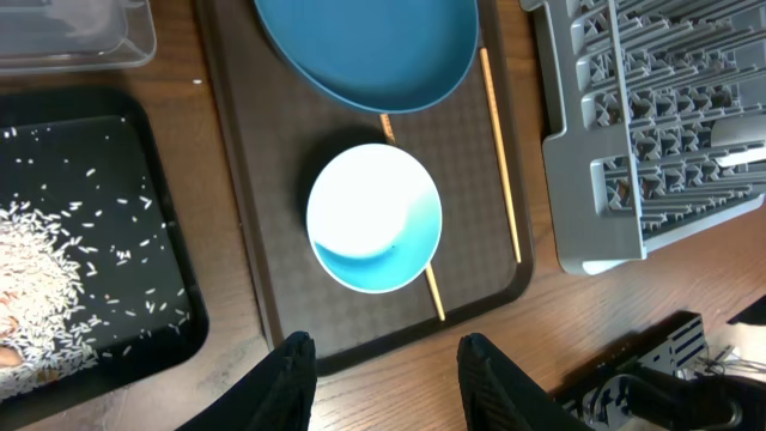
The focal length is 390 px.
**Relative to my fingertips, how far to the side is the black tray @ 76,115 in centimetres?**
21 cm to the left

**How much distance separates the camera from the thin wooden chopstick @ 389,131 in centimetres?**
About 37 cm

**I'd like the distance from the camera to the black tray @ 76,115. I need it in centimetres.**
About 26 cm

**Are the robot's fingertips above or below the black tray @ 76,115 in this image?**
Below

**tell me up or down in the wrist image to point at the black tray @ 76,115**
Up

